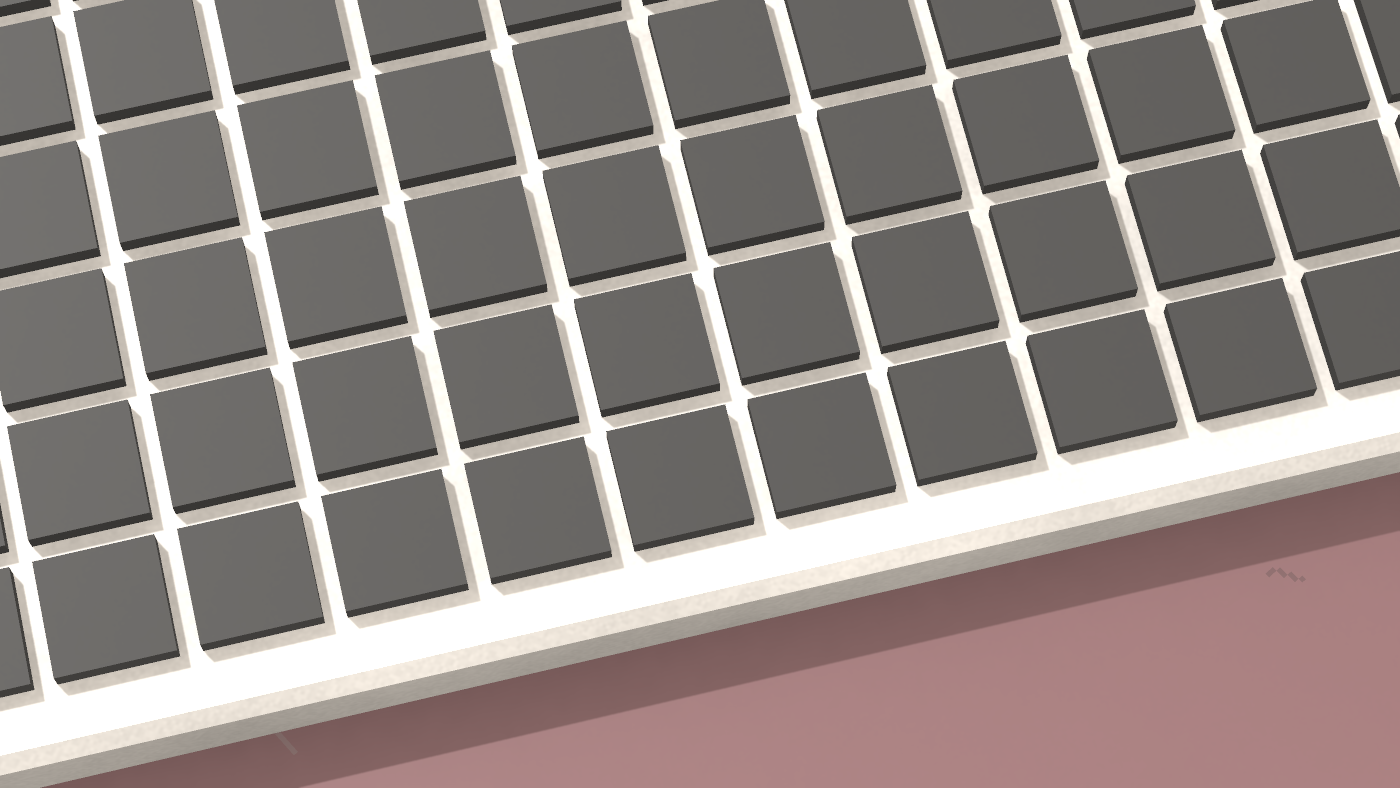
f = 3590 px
Question: Estimate the camera's range to pixel 783,412. I need it in inches. Just the number.
Answer: 18.5

Question: Checking: how far is pixel 783,412 from pixel 818,752 (inches)? Just the number.
Answer: 1.8

Question: how far is pixel 103,744 from pixel 982,518 in real life
I need it in inches. Just the number.
Answer: 4.6

Question: Give me the range from the camera to pixel 251,83. I need it in inches. Just the number.
Answer: 19.1

Question: Guess how far pixel 982,518 is from the lens. I need it in inches. Just the number.
Answer: 18.4

Question: How distant is pixel 981,101 from pixel 563,231 (inches)? Just the number.
Answer: 2.3

Question: Could you estimate how far pixel 818,752 is from the camera (inches)? Just the number.
Answer: 18.6

